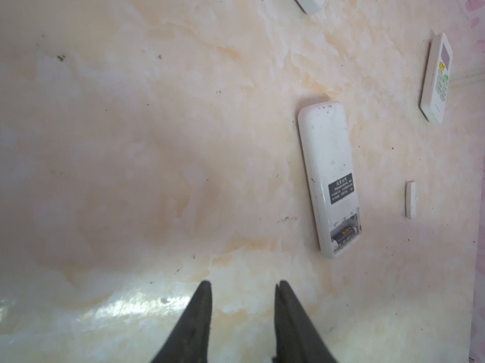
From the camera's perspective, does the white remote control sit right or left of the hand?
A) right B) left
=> A) right
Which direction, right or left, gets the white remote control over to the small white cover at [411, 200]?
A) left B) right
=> B) right
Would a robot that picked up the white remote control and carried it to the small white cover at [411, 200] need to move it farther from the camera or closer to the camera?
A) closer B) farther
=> B) farther
